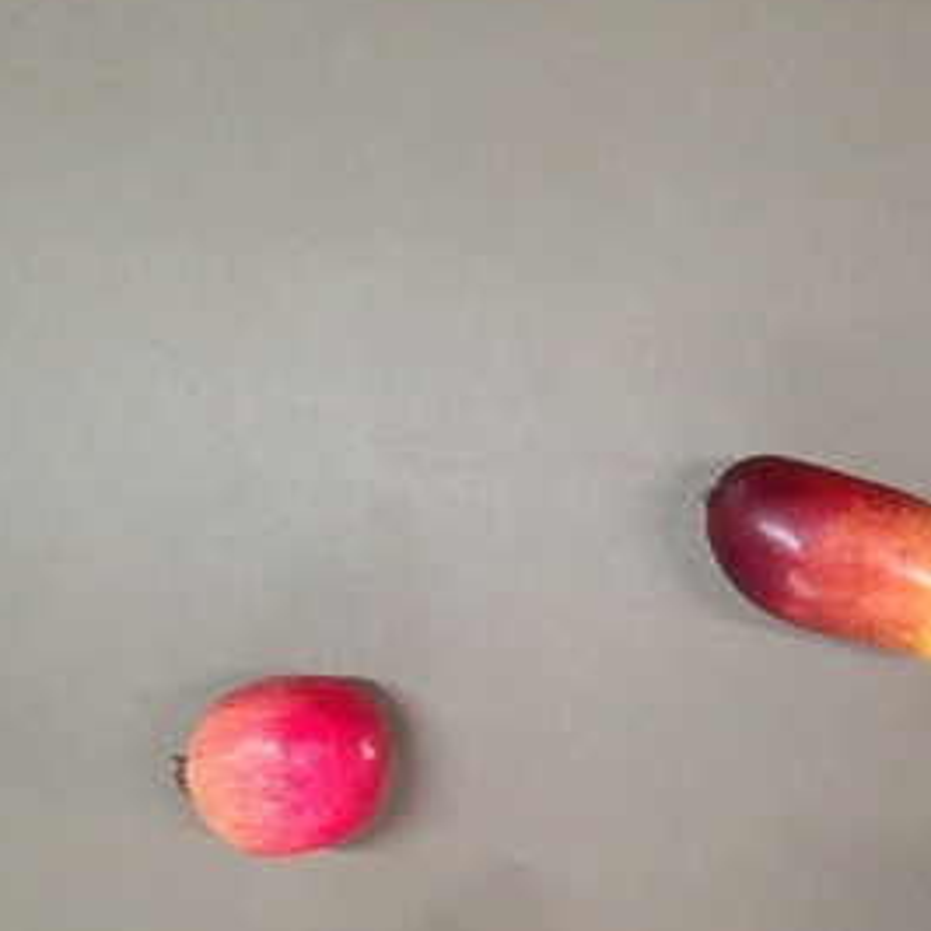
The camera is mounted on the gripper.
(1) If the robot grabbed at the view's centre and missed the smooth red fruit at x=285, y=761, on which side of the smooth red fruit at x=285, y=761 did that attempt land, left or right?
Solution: right
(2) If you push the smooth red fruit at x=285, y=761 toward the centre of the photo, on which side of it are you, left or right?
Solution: left
